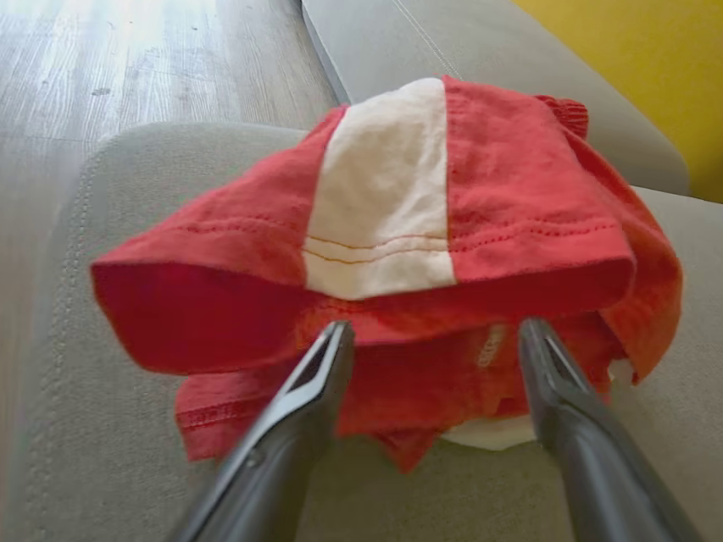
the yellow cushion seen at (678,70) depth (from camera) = 73 centimeters
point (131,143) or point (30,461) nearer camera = point (30,461)
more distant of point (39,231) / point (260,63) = point (260,63)
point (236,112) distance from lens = 96 centimeters
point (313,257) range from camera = 15 centimeters
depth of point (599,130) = 58 centimeters
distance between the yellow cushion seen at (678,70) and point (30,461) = 106 centimeters
